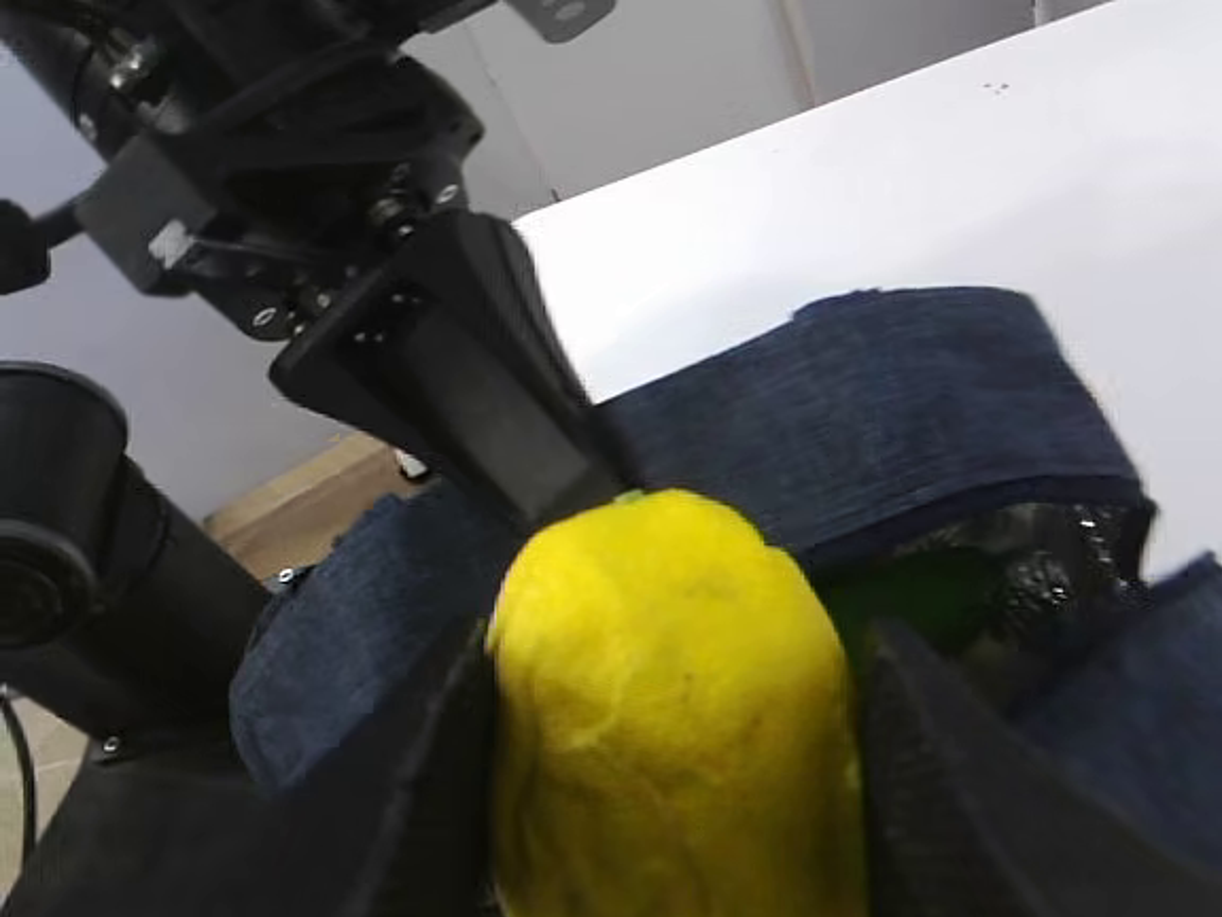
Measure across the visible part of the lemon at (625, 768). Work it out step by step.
Real span ≈ 3.8 cm
Endpoints: (494, 782), (855, 745)
Span in pixels = √((855 − 494)² + (782 − 745)²) = 363 px
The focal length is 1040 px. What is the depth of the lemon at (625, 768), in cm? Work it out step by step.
Depth = focal length × real span / span in pixels = 1040 × 3.8 / 363 = 10.9 cm
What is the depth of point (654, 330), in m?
0.60
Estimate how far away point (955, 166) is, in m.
0.60
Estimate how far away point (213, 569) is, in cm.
44.3
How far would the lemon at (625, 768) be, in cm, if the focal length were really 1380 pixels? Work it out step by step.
Depth = focal length × real span / span in pixels = 1380 × 3.8 / 363 = 14.4 cm
